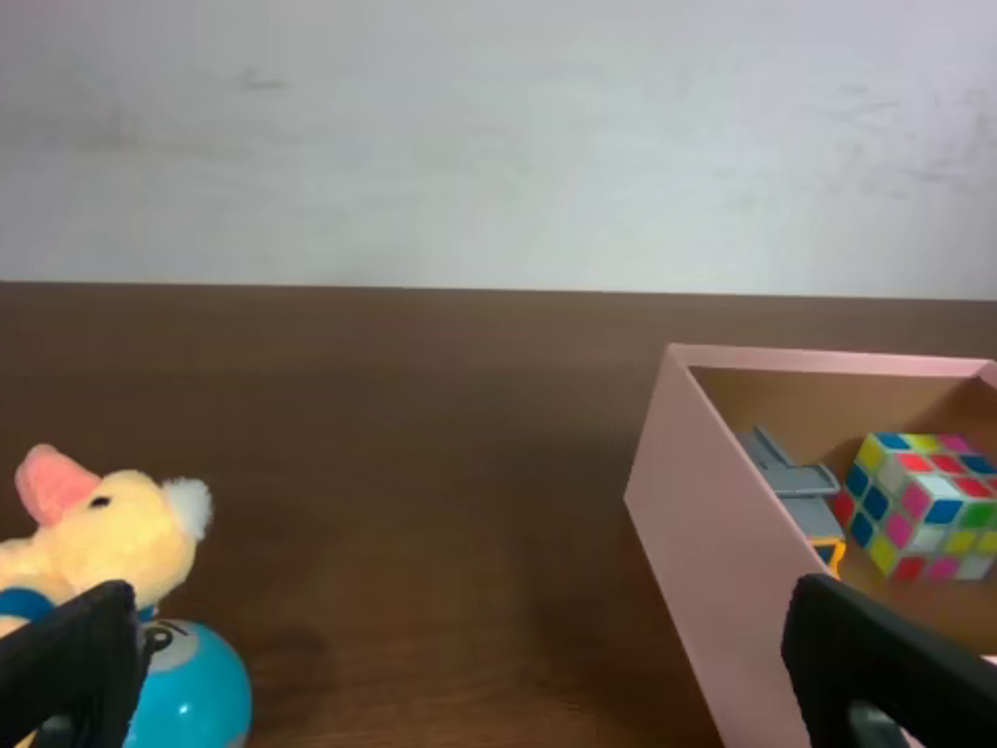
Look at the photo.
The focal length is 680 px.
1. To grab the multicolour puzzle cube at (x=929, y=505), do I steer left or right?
right
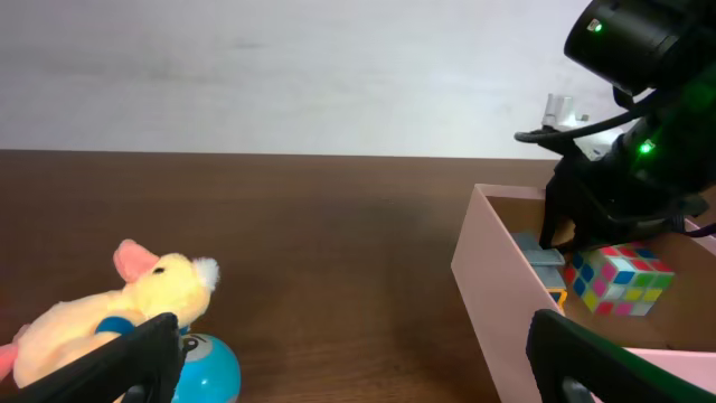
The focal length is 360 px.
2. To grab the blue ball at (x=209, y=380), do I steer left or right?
left
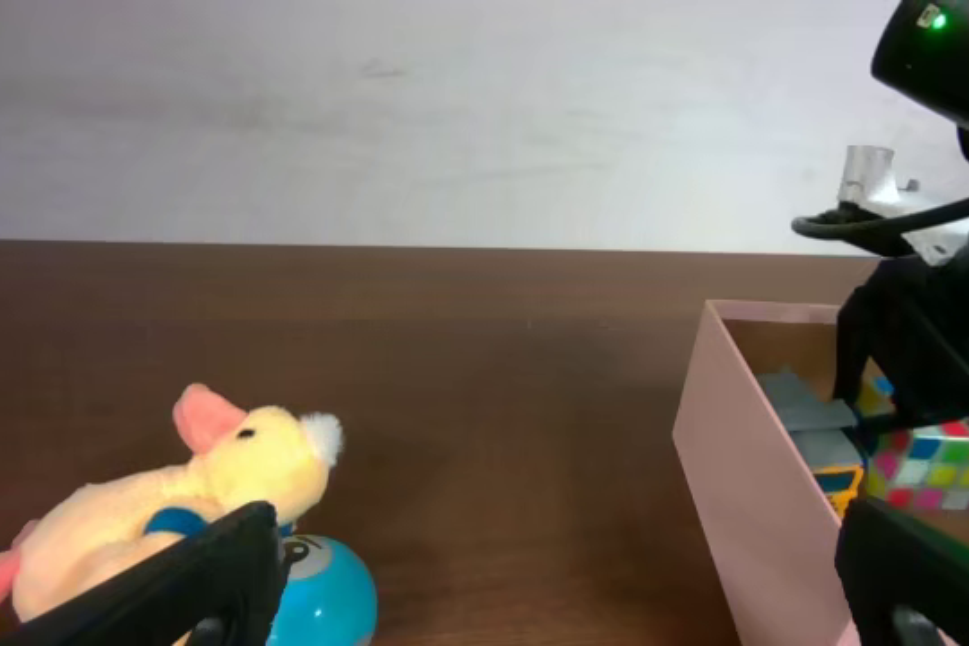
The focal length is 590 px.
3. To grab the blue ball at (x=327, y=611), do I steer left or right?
left
